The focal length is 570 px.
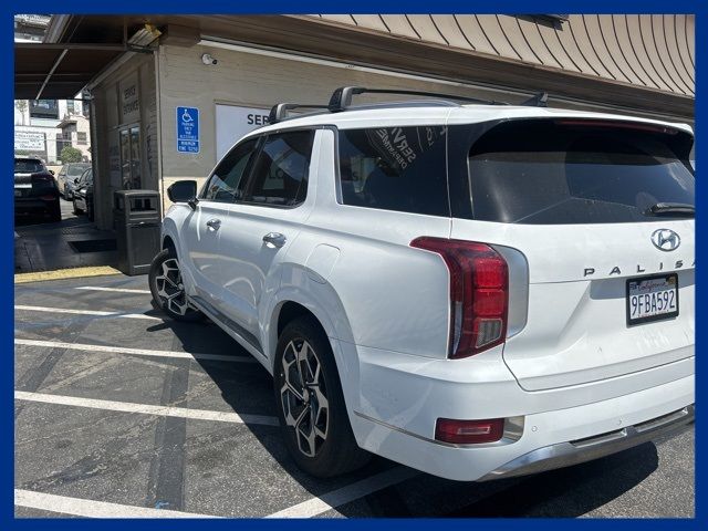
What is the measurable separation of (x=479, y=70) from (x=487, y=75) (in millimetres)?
420

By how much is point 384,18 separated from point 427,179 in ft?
27.7

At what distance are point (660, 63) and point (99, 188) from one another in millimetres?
15152

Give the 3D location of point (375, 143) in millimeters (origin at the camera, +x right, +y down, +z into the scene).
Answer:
(108, -615, 2885)

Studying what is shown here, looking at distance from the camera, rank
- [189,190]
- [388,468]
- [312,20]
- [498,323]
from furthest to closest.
[312,20] > [189,190] > [388,468] > [498,323]

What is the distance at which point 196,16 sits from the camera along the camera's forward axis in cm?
816

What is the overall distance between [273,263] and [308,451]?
1063 mm

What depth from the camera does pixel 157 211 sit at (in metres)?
8.73

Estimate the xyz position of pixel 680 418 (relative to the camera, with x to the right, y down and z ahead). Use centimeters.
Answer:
(154, 72, 271)

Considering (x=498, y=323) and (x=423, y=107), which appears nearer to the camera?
(x=498, y=323)

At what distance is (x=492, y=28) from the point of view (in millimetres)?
11961

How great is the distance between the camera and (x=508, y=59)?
38.3 ft

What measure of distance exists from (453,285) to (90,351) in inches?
164

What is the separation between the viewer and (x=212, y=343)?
545cm

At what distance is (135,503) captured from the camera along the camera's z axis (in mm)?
2900

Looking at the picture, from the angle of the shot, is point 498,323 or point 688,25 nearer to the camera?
point 498,323

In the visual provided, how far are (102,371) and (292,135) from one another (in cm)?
263

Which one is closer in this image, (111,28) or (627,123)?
(627,123)

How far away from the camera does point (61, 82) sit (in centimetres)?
1302

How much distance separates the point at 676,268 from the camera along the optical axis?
262 cm

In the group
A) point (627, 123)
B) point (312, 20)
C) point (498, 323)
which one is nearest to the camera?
point (498, 323)

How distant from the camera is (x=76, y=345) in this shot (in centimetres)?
541

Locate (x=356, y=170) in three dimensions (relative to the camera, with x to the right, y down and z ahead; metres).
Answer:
(0.01, -0.49, 2.97)
